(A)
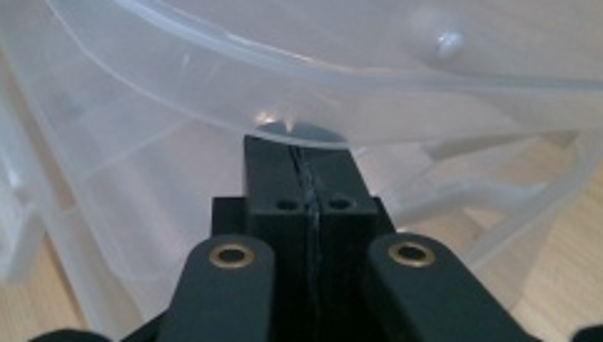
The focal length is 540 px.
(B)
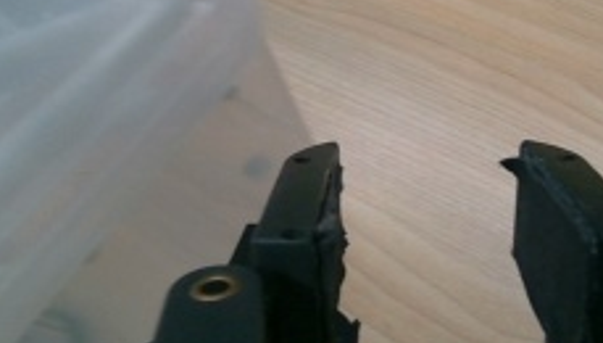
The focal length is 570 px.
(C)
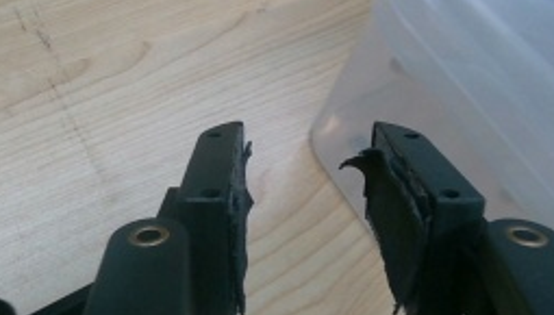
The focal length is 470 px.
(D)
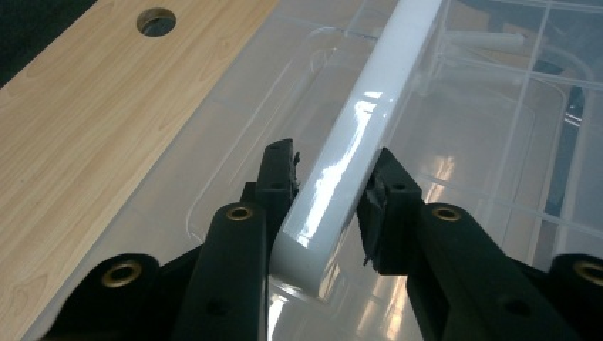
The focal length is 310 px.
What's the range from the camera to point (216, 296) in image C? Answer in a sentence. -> That's 3.3 inches.
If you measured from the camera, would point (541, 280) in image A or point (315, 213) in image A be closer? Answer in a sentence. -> Pretty sure it's point (315, 213) in image A.
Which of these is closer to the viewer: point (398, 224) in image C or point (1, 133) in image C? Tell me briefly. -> point (398, 224) in image C
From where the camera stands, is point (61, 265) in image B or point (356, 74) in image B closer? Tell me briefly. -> point (61, 265) in image B
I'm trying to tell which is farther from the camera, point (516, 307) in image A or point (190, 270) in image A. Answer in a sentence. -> I'd go with point (516, 307) in image A.
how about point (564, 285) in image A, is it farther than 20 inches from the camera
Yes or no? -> no
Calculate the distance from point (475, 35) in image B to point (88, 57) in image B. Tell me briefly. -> 7.2 inches or so.
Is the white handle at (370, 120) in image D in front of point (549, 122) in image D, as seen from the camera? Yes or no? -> yes
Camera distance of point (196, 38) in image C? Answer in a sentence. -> It's roughly 10.6 inches from the lens.
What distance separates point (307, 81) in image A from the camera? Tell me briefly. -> 4.3 inches from the camera.
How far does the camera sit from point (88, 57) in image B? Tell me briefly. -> Close to 5.5 inches.
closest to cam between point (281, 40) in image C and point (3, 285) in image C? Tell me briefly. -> Looks like point (3, 285) in image C.
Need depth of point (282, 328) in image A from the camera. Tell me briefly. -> Roughly 3.3 inches.
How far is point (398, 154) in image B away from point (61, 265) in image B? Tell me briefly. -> Around 5.5 inches.
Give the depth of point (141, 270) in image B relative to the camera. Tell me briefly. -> 10.0 inches or so.
